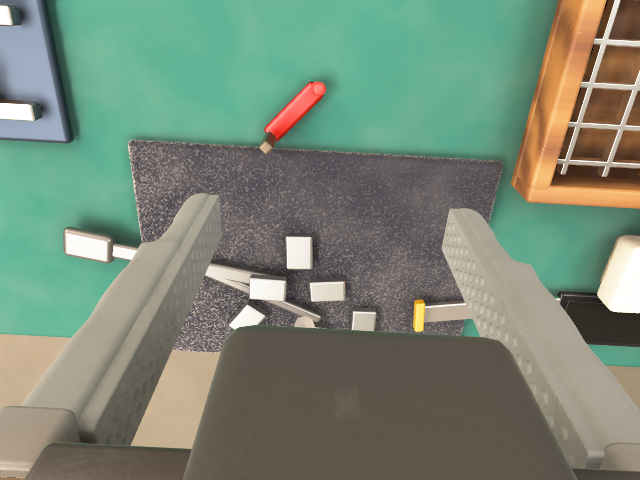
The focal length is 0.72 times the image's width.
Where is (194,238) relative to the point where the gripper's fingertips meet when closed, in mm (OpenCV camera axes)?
(-41, 6, -34)

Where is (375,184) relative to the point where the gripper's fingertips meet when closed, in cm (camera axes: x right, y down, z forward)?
(3.7, -3.6, 18.6)

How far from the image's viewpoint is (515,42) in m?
0.314

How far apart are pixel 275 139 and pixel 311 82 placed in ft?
0.151

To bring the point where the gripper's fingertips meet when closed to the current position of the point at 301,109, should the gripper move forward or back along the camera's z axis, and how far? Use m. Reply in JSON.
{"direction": "forward", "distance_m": 0.160}

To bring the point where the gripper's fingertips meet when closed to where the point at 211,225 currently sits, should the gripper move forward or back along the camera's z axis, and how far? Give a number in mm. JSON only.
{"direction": "back", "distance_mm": 18}

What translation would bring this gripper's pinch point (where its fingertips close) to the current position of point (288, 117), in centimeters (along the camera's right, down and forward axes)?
(-2.7, -8.1, 16.3)

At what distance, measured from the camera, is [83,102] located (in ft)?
1.104

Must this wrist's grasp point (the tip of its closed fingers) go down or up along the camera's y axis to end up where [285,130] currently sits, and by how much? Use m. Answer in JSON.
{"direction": "up", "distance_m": 0.073}

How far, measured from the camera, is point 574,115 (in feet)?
1.041

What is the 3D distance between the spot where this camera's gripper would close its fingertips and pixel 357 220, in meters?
0.202

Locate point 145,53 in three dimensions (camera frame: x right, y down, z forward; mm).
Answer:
(-120, -128, 320)

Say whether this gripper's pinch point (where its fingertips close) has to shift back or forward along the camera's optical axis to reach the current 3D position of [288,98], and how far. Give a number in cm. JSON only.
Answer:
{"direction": "forward", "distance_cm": 16.5}

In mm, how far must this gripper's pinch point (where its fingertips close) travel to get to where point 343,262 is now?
220

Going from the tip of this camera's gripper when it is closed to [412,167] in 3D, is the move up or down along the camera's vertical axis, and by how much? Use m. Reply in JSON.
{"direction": "up", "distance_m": 0.048}

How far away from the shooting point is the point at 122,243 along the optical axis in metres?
0.376

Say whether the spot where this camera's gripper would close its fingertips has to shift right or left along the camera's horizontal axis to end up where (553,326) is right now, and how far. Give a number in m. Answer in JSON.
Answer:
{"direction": "right", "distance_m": 0.048}

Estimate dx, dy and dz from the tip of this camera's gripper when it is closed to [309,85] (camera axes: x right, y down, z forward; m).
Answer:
(-0.012, -0.100, 0.153)
